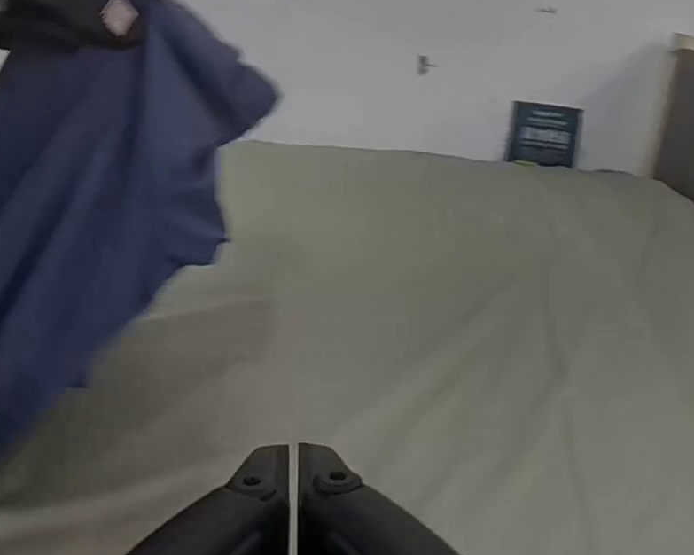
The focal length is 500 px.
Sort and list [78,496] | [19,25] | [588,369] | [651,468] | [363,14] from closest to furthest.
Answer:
[19,25]
[78,496]
[651,468]
[588,369]
[363,14]

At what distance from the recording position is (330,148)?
1.054m

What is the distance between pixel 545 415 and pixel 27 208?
430 mm

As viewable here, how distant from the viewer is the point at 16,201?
0.235 meters

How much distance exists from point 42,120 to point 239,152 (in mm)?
785

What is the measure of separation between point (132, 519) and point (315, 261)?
38.0cm

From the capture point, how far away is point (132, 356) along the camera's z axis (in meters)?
0.442

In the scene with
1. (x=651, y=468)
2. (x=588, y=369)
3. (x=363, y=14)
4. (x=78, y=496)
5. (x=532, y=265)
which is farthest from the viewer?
(x=363, y=14)

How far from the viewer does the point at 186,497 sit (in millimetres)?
329

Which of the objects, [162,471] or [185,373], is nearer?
[162,471]

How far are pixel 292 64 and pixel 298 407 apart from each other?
2.851 feet

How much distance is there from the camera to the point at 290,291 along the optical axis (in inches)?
22.11

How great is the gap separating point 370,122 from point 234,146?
12.54 inches

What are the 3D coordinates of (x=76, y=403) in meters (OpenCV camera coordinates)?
(-0.230, 0.113, 0.384)

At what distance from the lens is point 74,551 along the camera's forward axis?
276 mm

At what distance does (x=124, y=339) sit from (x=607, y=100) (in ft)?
3.752

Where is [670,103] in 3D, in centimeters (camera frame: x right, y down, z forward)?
(74.2, -37.2, 94.9)

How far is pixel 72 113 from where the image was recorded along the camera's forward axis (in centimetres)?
24.4

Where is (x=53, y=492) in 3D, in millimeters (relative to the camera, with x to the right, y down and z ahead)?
(-211, 165, 309)

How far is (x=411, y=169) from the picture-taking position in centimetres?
95.1

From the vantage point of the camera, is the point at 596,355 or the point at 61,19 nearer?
the point at 61,19

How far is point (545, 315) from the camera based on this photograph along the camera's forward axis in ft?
1.788

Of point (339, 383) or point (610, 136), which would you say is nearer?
point (339, 383)
